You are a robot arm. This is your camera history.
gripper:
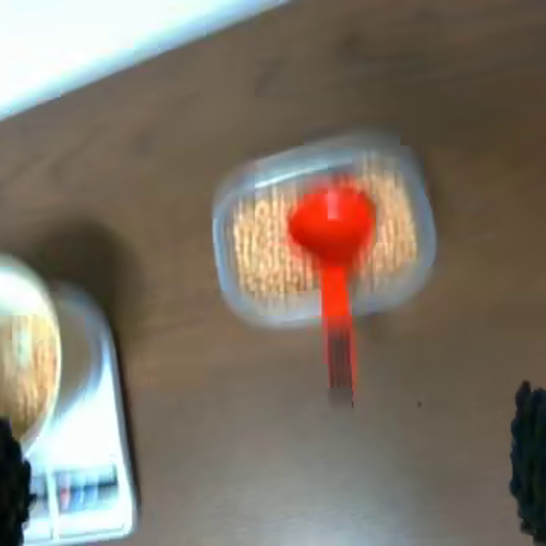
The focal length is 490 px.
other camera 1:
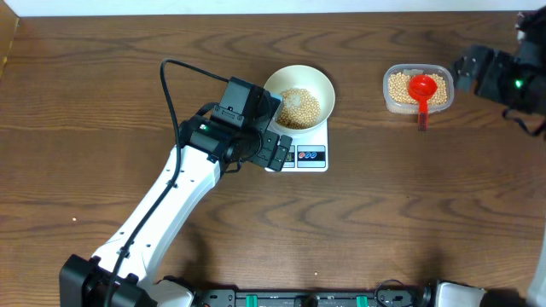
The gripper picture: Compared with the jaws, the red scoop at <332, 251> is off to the right.
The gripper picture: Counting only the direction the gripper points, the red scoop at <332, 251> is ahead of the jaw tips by two hundred seventy-five millimetres.
